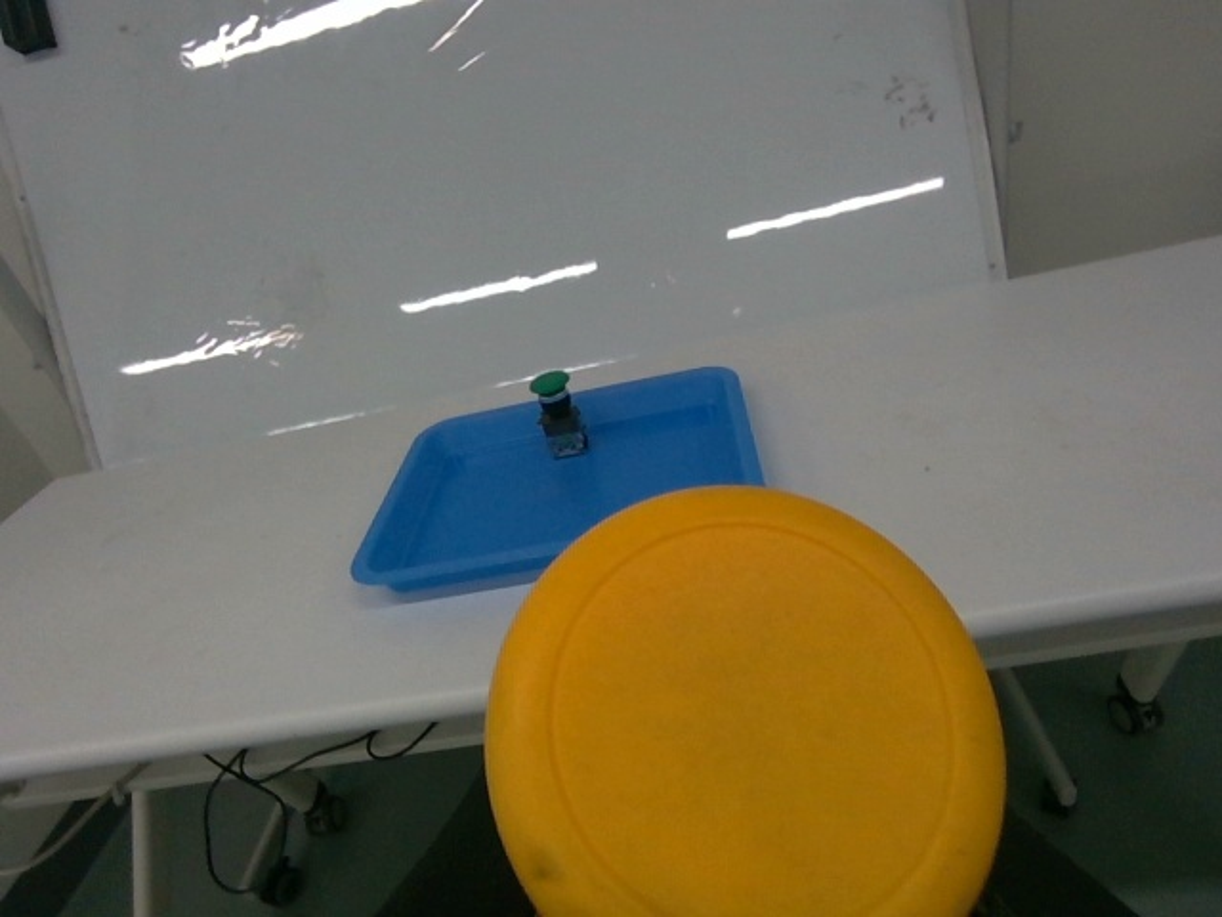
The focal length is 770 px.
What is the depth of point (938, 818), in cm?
6.6
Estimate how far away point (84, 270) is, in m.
1.001
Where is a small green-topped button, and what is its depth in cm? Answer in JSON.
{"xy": [548, 383], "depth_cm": 70.3}
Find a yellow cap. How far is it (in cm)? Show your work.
Pixel: (745, 711)
Edges: (489, 702), (993, 702)
Apparent size = 993 - 489 = 504 px
Physical size ~ 4.7 cm
Depth = focal length * physical size / apparent size = 770 * 4.7 / 504 = 7.2 cm
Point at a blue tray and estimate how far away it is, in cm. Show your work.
Pixel: (482, 507)
Edges: (370, 527), (753, 438)
Apparent size = sqrt((753 - 370)**2 + (527 - 438)**2) = 393 px
Physical size ~ 33.6 cm
Depth = focal length * physical size / apparent size = 770 * 33.6 / 393 = 65.8 cm
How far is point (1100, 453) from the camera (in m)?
0.572
